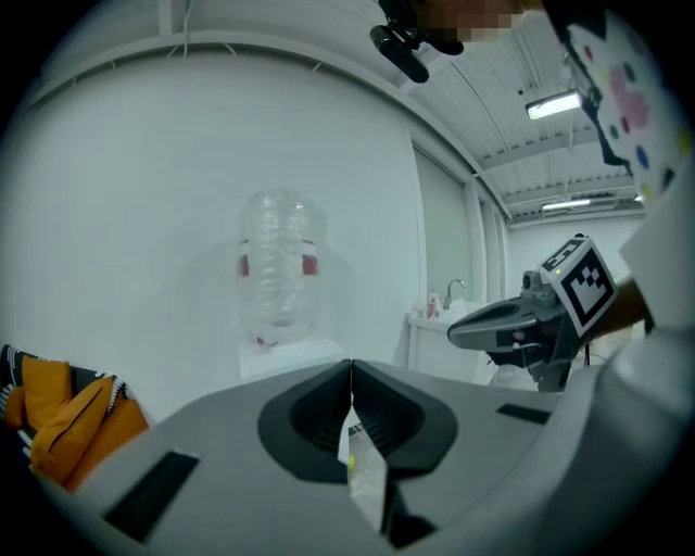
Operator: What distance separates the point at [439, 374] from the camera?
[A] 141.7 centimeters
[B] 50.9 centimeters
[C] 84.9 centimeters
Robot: C
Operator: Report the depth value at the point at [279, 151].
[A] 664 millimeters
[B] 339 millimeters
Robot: A
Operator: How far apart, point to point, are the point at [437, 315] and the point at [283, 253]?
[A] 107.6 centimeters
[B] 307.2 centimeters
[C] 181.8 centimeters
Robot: A
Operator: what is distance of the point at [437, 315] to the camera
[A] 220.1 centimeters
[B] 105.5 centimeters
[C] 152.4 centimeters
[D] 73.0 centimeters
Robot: B
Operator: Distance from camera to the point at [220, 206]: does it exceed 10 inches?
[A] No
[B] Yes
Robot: B
